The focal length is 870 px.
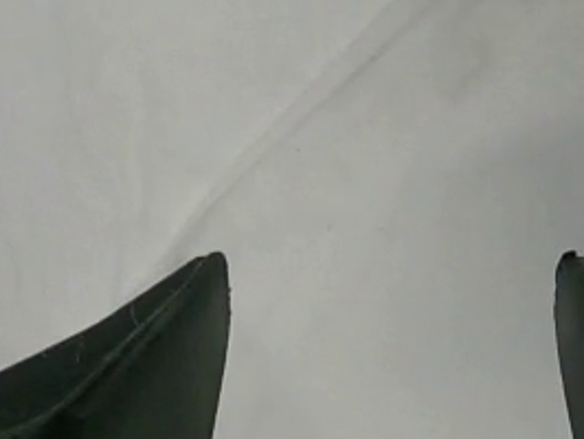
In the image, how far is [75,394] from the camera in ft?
0.295

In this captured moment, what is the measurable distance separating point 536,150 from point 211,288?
12.1 cm

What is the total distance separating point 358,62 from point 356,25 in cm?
1.1

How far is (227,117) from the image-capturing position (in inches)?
11.38

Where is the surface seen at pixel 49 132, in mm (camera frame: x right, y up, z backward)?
(-94, 34, -349)

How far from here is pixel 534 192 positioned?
22.8 centimetres

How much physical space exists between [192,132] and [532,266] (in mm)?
127

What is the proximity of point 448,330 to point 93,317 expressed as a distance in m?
0.166

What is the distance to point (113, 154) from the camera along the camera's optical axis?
32.9cm

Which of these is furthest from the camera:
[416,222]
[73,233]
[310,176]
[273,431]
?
[73,233]

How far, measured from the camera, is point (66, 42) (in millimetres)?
327

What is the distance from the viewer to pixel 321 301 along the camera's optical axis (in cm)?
28.7

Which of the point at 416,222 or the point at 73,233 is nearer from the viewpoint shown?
the point at 416,222

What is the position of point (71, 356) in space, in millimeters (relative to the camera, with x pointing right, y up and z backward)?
(-25, -15, -102)

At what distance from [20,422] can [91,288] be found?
0.284m

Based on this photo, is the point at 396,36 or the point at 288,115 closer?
the point at 396,36

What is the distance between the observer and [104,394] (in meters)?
0.091

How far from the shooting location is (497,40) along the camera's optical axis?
22.2cm

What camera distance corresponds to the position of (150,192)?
0.322 m

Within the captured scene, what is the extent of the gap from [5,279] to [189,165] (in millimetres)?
134

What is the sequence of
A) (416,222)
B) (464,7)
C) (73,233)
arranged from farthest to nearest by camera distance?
1. (73,233)
2. (416,222)
3. (464,7)

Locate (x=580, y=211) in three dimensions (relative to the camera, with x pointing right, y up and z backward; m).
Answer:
(0.076, 0.002, -0.222)

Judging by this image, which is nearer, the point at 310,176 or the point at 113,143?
the point at 310,176
